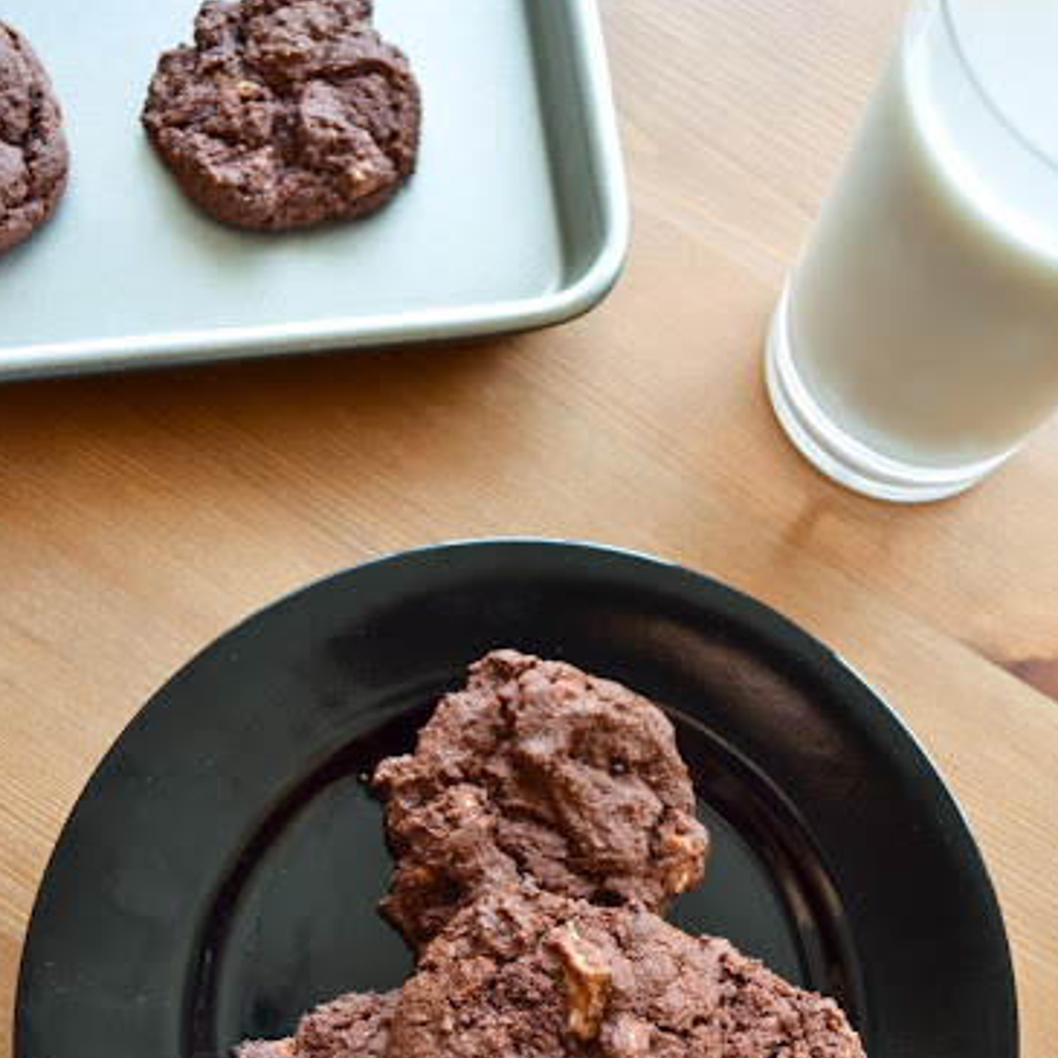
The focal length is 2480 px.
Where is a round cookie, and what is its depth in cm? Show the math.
Position in the image: (537, 795)
Endpoints: (386, 813), (688, 778)
Apparent span = sqrt((688 - 386)^2 + (813 - 778)^2) = 304 px
Real span ≈ 6.2 cm
Depth = focal length * real span / apparent span = 2480 * 6.2 / 304 = 50.6 cm
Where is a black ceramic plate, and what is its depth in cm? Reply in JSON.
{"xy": [297, 926], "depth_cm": 51.4}
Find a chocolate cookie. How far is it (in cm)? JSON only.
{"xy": [555, 1047], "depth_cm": 47.8}
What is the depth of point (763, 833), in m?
0.530
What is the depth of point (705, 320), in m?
0.586
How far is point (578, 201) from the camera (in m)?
0.579
